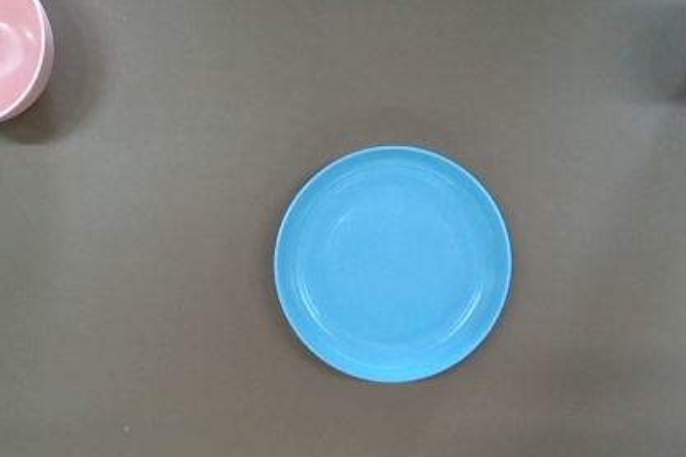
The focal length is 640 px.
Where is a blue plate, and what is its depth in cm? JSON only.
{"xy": [392, 265], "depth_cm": 55.1}
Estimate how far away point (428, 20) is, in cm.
53.0
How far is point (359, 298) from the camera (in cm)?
55.5
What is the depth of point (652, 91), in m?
0.534
